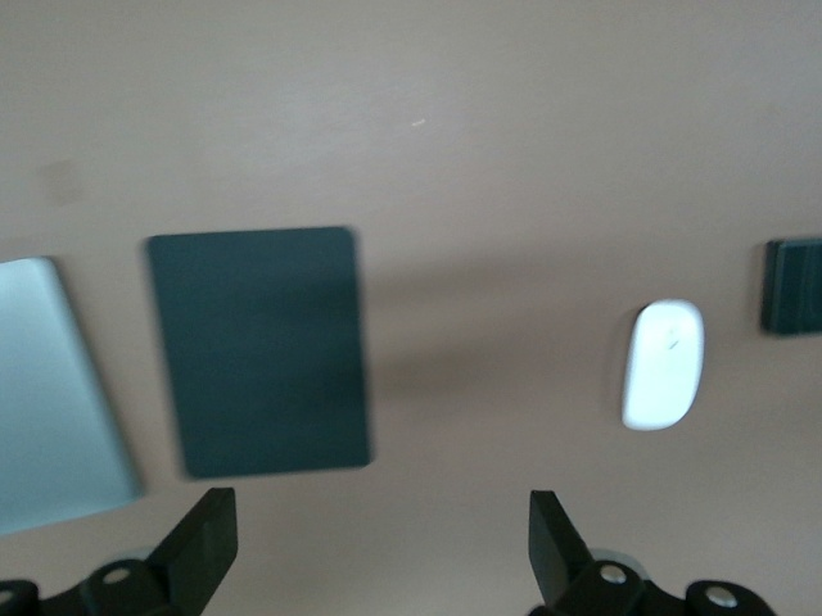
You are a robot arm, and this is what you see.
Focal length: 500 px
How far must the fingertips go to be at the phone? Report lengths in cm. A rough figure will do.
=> 43
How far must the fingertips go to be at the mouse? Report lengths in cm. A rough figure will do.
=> 34
